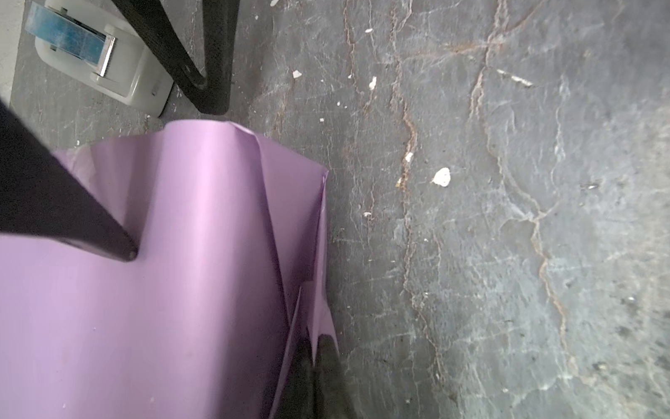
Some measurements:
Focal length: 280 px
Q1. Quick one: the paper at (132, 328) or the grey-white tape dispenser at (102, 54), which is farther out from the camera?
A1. grey-white tape dispenser

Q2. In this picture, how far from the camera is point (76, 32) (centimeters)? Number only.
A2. 17.9

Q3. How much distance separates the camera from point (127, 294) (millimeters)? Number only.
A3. 89

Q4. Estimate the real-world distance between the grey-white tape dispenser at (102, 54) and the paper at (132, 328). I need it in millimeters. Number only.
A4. 182

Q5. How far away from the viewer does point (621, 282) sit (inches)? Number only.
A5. 4.1

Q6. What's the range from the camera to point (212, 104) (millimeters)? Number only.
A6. 123

